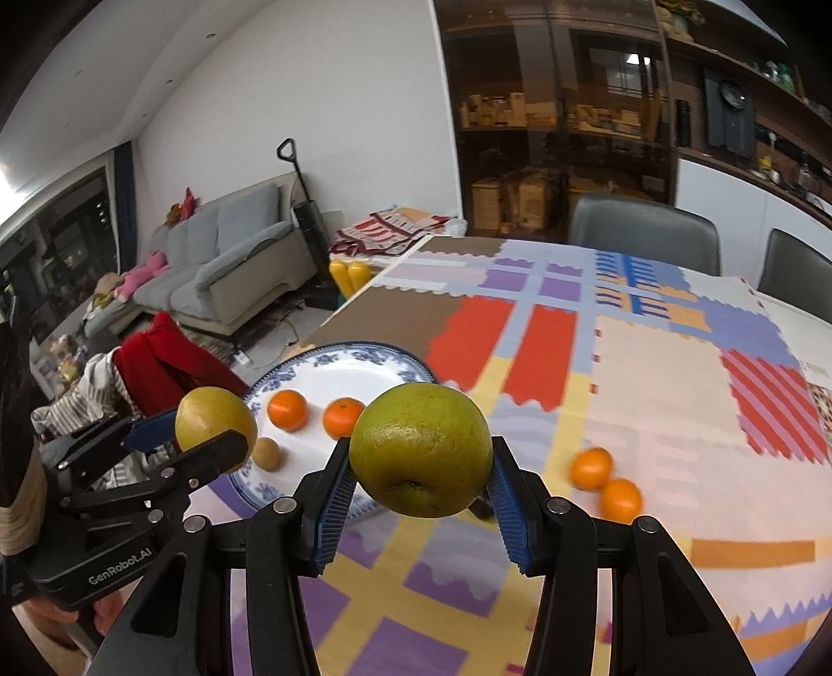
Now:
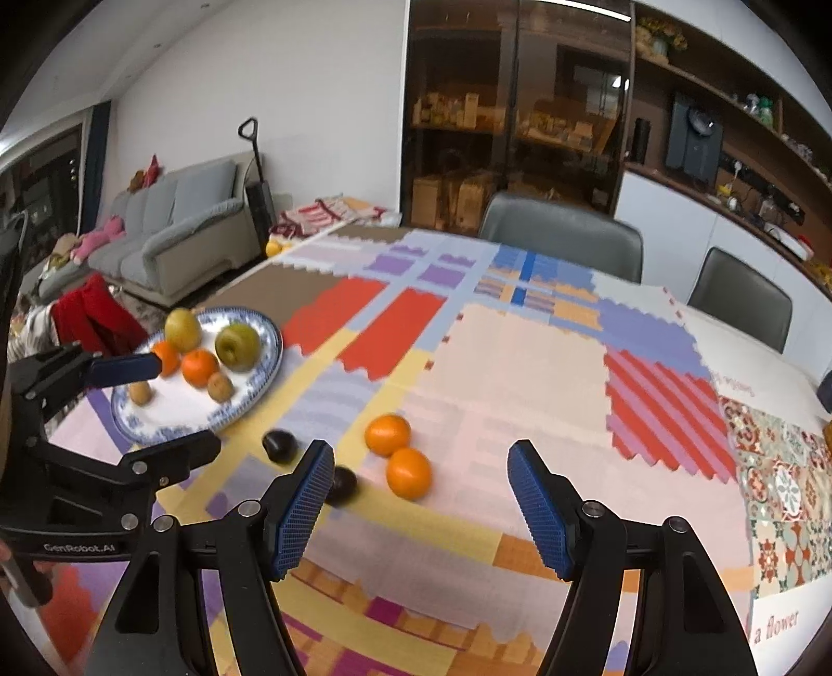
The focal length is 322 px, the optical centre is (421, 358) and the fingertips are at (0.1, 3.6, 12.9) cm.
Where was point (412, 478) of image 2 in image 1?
[633, 508]
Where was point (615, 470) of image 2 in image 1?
[753, 466]
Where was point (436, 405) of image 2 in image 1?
[614, 429]
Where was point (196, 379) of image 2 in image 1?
[344, 434]
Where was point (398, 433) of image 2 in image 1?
[604, 466]
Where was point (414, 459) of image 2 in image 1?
[631, 490]
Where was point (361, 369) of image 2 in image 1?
[532, 401]
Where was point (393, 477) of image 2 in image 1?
[613, 509]
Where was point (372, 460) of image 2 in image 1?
[577, 496]
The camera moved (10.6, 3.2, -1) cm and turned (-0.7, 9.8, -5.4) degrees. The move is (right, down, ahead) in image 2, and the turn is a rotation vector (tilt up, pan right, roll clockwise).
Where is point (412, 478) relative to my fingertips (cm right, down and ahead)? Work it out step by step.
Same point in image 1: (633, 508)
Lens distortion: too large to triangulate
Depth ≈ 19.6 cm
Right of the camera ≈ -0.5 cm
Down from the camera ≈ 7.7 cm
Offset = (right, down, depth) - fingertips = (-0.5, 7.7, 19.6) - (0.1, 3.6, 12.9) = (-0.6, 4.1, 6.7) cm
Between the fingers? no
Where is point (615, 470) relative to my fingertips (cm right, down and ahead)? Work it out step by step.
Same point in image 1: (753, 466)
Lens distortion: too large to triangulate
Depth ≈ 22.5 cm
Right of the camera ≈ 16.6 cm
Down from the camera ≈ 9.5 cm
Offset = (right, down, depth) - fingertips = (16.6, 9.5, 22.5) - (0.1, 3.6, 12.9) = (16.5, 5.9, 9.6) cm
Between the fingers? no
